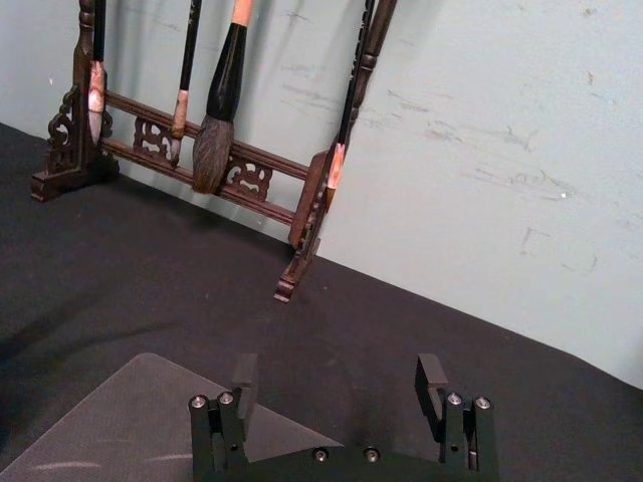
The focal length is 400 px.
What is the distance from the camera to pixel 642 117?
0.303m

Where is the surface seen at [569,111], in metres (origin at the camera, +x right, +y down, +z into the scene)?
(0.201, -0.104, 0.315)

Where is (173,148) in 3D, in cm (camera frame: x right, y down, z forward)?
(-13.2, -8.4, 35.5)

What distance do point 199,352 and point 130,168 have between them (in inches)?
10.95

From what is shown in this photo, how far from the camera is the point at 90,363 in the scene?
9.40 inches

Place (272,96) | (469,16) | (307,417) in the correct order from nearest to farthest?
(307,417), (469,16), (272,96)

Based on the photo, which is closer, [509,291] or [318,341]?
[318,341]

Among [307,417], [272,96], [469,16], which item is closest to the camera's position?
[307,417]

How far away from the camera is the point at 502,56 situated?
0.314 metres

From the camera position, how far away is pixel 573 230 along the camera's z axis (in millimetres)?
349

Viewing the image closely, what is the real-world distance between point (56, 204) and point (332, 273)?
273 millimetres

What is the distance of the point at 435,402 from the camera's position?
14.7 centimetres

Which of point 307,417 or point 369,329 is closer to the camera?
point 307,417

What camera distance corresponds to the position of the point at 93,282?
0.980 ft

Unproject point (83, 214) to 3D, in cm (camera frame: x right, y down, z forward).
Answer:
(-22.3, -2.6, 37.1)

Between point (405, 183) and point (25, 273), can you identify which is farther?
point (405, 183)

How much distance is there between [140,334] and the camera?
26.8cm

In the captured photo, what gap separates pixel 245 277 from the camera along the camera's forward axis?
357 millimetres

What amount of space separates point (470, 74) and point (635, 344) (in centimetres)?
29.7

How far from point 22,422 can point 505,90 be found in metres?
0.392

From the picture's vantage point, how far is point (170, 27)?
38.7cm

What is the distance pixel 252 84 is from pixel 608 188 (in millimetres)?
329

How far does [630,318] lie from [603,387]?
0.068 m
